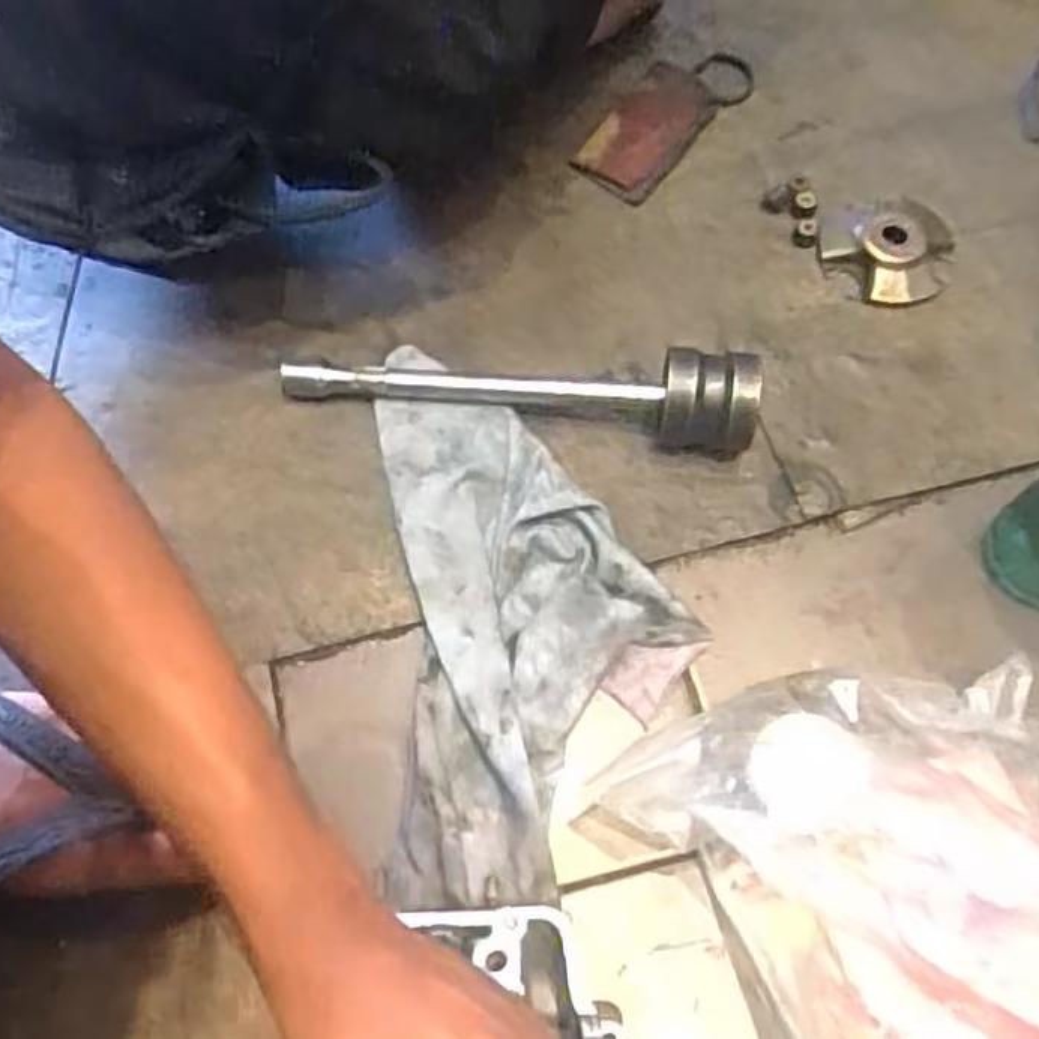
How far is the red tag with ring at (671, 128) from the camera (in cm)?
63.8
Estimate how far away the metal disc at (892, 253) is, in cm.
57.6
